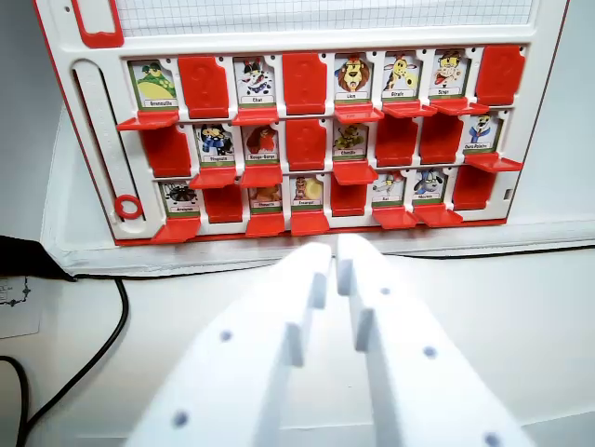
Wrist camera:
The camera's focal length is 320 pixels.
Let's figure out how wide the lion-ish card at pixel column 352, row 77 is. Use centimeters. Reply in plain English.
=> Maybe 2.4 centimeters.
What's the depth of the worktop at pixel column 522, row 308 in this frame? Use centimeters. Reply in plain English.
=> 26.6 centimeters, roughly.
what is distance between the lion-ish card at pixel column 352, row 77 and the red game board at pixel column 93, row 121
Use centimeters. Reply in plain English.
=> I'd say 17.2 centimeters.
